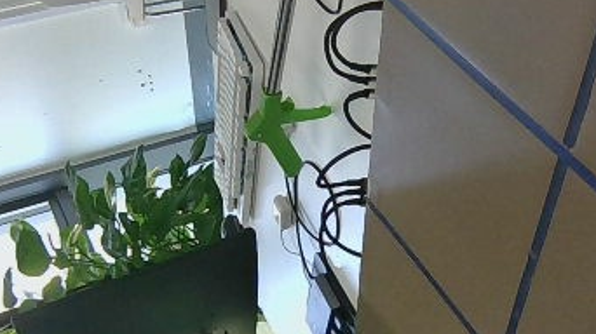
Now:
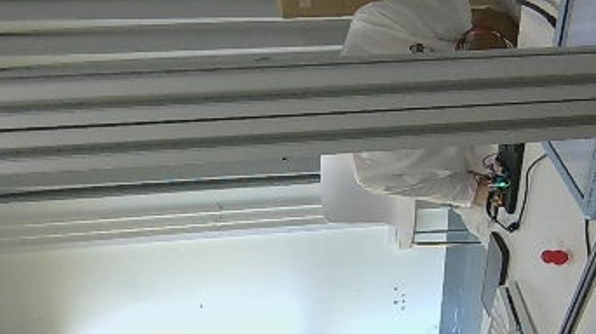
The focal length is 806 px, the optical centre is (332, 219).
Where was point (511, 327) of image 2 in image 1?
[237, 59]
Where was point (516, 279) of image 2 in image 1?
[236, 8]
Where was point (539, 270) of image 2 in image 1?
out of view
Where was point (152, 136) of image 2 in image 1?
out of view
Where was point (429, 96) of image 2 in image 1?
out of view
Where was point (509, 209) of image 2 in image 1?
out of view
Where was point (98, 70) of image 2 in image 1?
out of view
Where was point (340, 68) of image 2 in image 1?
out of view
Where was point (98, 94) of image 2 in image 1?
out of view
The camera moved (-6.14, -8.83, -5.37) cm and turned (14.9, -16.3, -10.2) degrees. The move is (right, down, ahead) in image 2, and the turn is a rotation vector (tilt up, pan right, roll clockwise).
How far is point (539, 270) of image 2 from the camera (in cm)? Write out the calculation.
Same point in image 1: out of view, so can't triangulate
Depth ≈ 124.0 cm
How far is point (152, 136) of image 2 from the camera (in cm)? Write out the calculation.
Same point in image 1: out of view, so can't triangulate
Depth ≈ 53.0 cm
